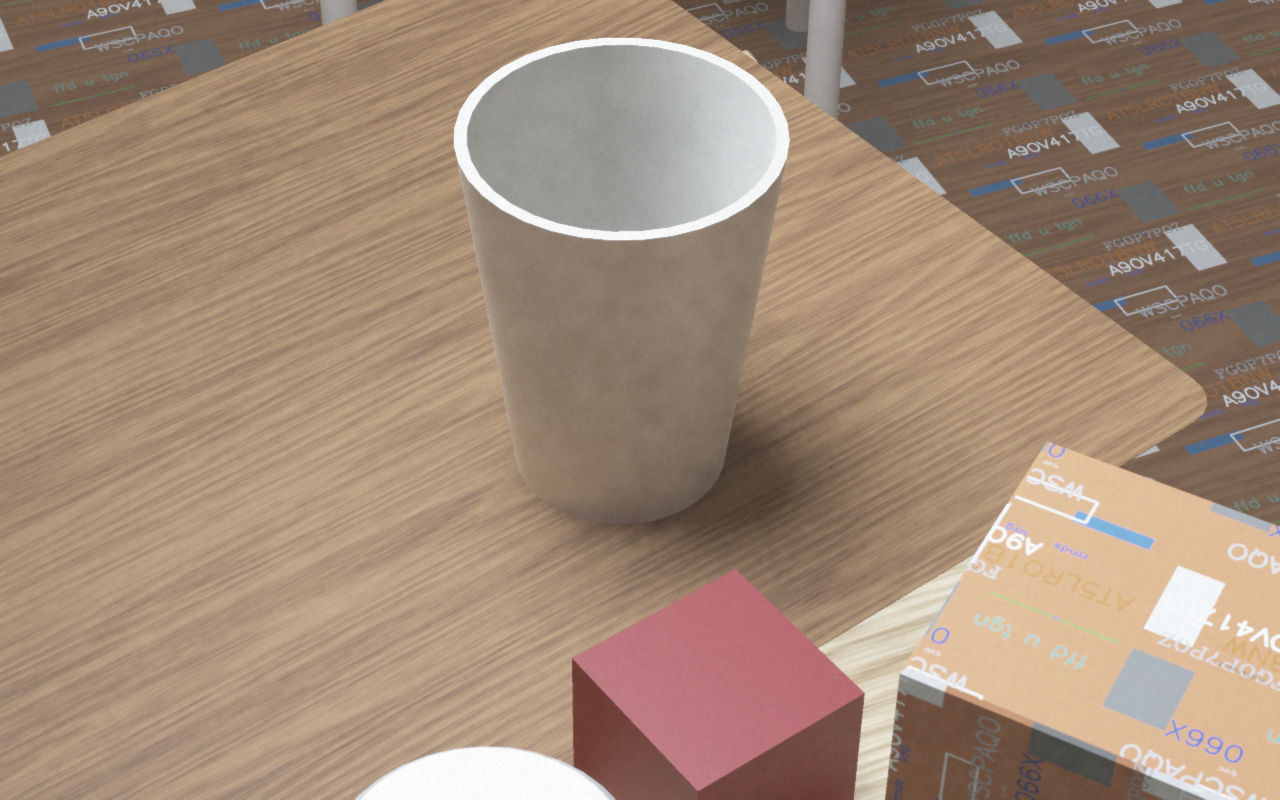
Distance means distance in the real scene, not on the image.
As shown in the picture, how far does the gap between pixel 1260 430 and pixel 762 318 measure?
1.367m

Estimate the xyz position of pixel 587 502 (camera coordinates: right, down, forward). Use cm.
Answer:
(-1.4, 2.7, 66.1)

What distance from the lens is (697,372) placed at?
2.062 feet

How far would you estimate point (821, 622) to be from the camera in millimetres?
641

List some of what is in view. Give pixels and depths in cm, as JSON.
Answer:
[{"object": "cup", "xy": [620, 307], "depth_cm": 60.2}]

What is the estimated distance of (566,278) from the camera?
598mm

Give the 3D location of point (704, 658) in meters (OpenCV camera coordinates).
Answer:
(0.015, 0.058, 0.570)

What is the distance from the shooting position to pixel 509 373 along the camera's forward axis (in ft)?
2.111

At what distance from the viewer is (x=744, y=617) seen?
1.899 ft

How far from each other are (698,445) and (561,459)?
3.6cm

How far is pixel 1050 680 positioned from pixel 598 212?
286 millimetres

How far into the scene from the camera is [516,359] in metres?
0.634

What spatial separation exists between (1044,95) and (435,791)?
76.99 inches

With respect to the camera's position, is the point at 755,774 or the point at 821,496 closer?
the point at 755,774

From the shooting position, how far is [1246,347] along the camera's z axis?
208.7 cm

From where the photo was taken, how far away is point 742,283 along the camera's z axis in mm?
617

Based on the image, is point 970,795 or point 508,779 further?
point 508,779

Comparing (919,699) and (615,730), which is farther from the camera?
(615,730)
